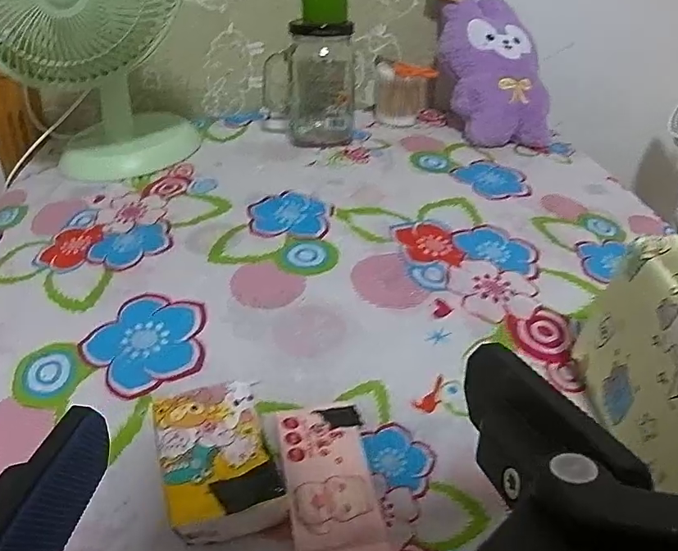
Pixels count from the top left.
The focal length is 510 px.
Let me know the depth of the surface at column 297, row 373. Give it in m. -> approximately 0.286 metres
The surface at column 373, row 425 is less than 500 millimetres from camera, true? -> yep
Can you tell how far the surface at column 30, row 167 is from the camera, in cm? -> approximately 51.9 centimetres
